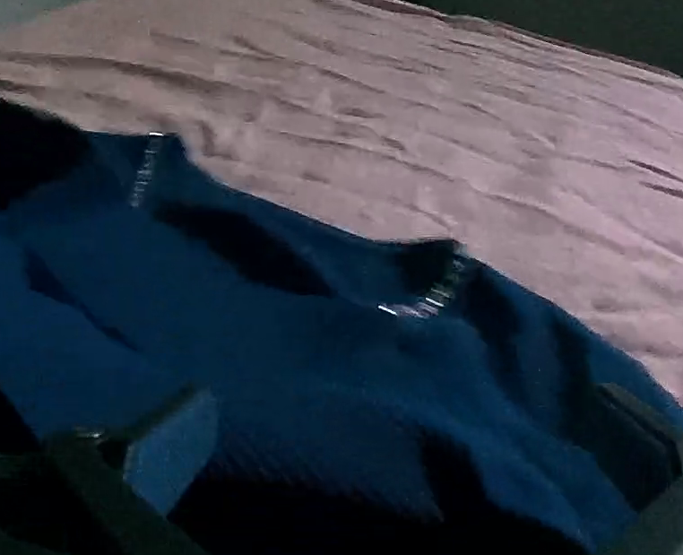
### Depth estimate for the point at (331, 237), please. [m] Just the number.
0.303

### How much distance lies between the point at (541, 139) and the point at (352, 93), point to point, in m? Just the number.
0.131

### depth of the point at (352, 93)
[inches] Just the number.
17.6

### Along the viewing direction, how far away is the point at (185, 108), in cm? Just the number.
41.9

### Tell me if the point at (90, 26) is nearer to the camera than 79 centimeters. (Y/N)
Y

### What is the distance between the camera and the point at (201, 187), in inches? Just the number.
13.0

